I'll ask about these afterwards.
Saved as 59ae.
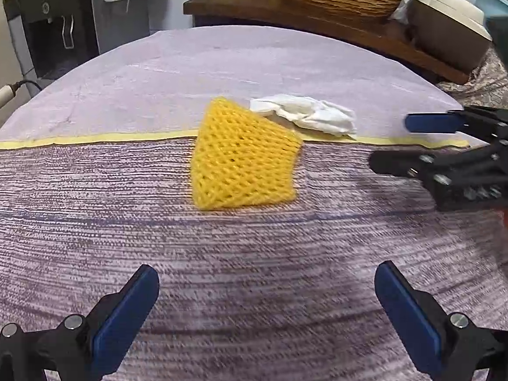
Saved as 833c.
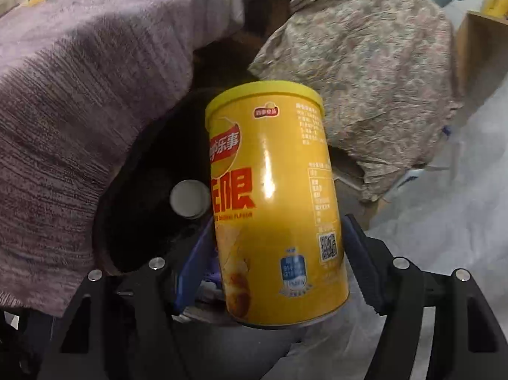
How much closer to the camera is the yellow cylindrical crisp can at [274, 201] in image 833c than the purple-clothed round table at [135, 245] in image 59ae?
0.072 m
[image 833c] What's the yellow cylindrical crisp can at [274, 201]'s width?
0.058 m
